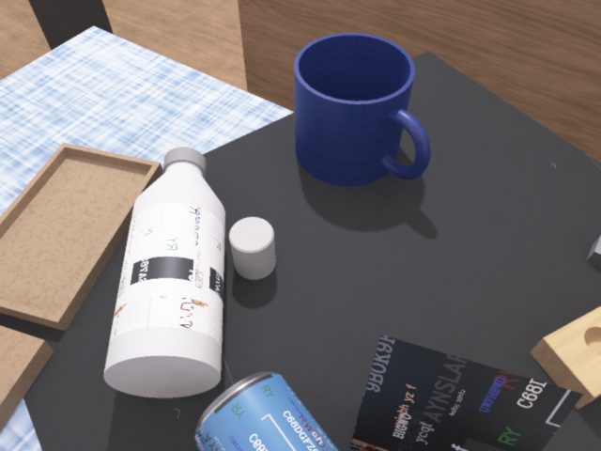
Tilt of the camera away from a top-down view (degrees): 38
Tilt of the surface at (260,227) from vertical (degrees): 90
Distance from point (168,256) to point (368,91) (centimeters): 23
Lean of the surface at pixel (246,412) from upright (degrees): 89
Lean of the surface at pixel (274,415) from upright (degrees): 71
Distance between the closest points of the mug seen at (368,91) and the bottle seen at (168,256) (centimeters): 7
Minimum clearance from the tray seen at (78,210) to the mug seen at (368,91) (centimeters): 11
